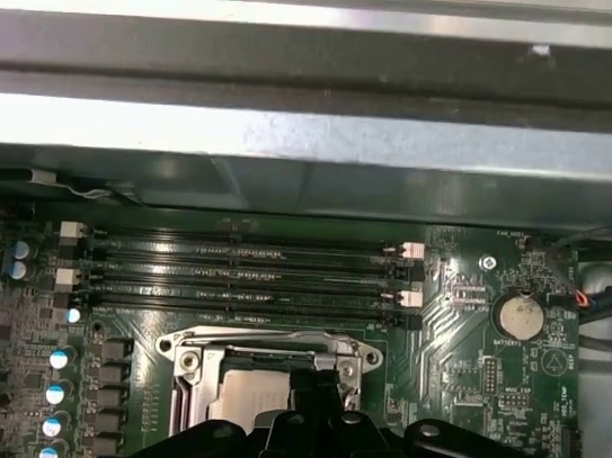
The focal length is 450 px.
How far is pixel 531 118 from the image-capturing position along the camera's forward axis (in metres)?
0.06

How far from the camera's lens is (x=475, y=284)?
212 millimetres

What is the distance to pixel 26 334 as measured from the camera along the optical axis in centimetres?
19.7

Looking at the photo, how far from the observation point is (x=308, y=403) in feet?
0.43

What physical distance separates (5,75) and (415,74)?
0.183 feet

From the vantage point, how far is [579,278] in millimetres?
232

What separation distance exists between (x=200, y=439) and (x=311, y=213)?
11.3cm

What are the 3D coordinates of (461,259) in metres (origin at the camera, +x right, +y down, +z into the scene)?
(0.072, 0.014, 0.212)

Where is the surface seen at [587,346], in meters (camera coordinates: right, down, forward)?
(0.139, 0.058, 0.227)

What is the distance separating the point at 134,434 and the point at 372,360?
0.11m

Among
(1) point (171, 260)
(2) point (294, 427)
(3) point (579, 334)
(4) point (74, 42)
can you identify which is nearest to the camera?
(4) point (74, 42)

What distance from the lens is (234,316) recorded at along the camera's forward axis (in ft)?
0.67

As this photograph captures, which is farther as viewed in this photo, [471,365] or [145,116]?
[471,365]

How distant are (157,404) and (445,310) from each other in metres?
0.14

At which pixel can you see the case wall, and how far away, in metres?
[289, 66], 0.059 metres

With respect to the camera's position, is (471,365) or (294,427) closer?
(294,427)

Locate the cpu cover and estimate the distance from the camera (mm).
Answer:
(187,362), 197 mm

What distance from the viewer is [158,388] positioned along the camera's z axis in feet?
0.65

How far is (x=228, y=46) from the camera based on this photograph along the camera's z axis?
0.06m
